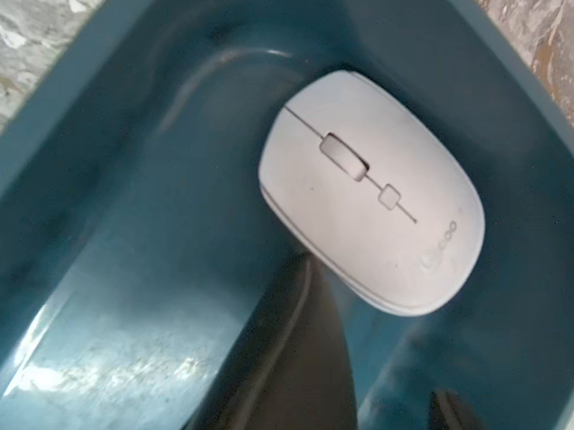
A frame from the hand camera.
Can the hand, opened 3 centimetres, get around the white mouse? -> Nope
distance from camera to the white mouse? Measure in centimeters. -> 13.6
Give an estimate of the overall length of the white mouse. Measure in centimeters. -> 9.2
